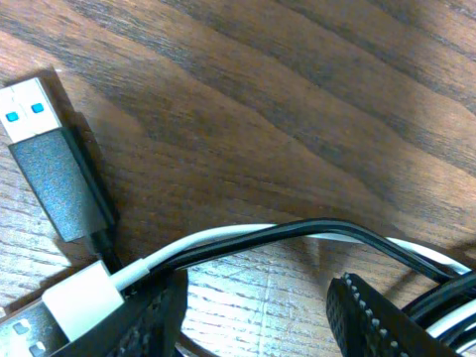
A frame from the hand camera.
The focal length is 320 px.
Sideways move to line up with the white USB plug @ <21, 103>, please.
left 56 mm

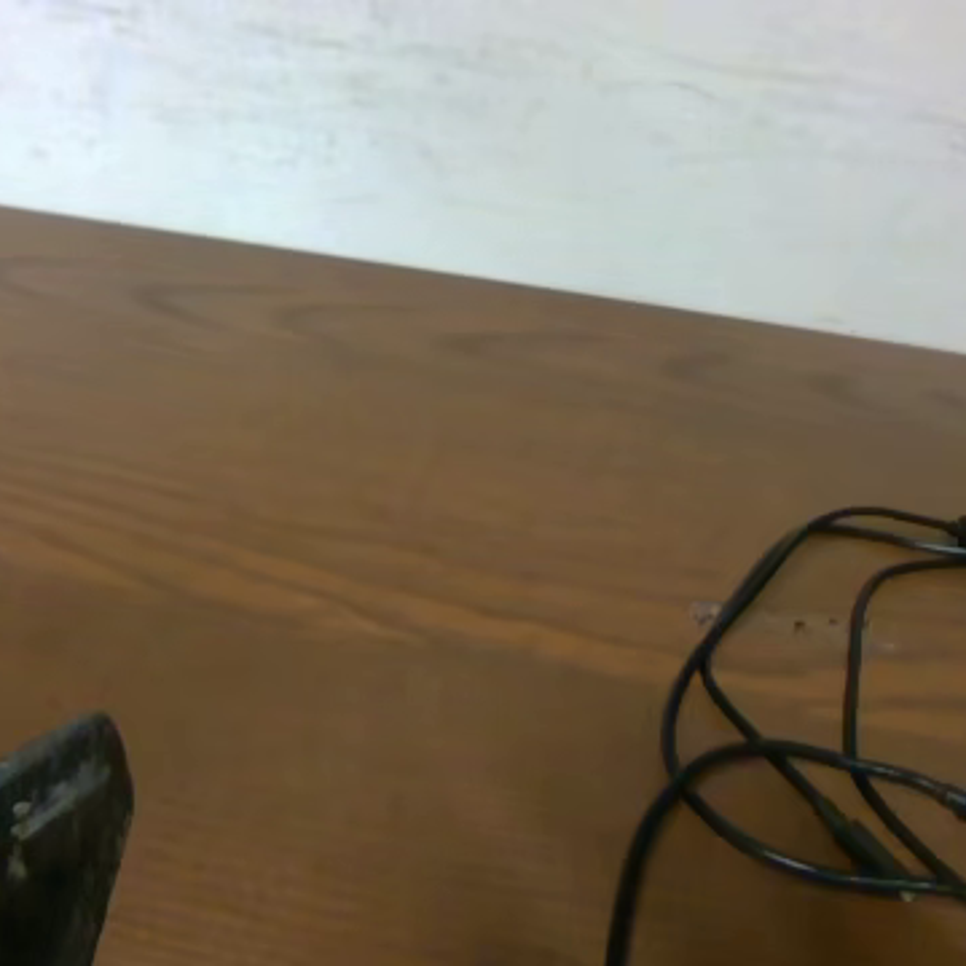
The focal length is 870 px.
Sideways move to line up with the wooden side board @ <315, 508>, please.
left 100 mm

